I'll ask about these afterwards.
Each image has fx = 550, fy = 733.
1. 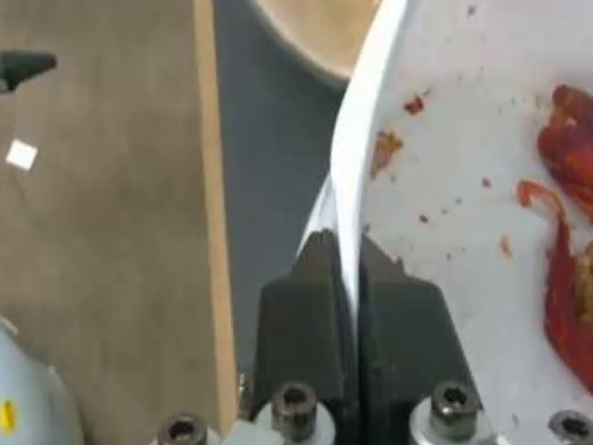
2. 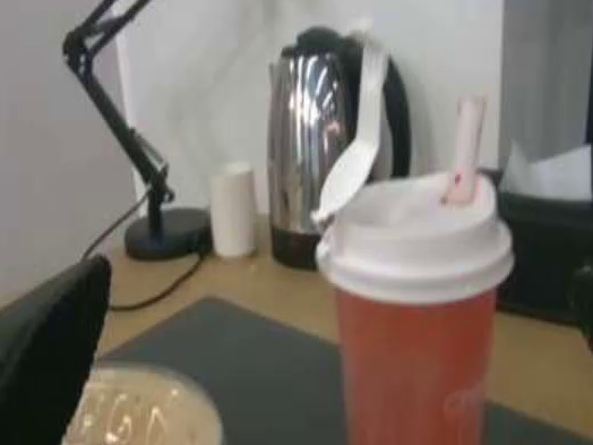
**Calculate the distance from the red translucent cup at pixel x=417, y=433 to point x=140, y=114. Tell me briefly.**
I get 1073 millimetres.

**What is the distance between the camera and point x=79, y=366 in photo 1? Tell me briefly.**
Looks like 1200 millimetres.

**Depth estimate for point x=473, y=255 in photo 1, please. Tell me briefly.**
Roughly 202 millimetres.

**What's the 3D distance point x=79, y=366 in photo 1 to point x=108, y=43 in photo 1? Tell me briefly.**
Close to 624 millimetres.

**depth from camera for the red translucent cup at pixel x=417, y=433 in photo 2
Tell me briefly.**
About 247 millimetres.

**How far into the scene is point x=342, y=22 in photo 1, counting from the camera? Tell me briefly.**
507 millimetres.

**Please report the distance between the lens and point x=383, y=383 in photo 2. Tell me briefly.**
Close to 244 millimetres.

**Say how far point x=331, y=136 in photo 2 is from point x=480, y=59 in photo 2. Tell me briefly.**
Close to 200 millimetres.

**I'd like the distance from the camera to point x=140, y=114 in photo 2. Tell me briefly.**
Roughly 1213 millimetres.

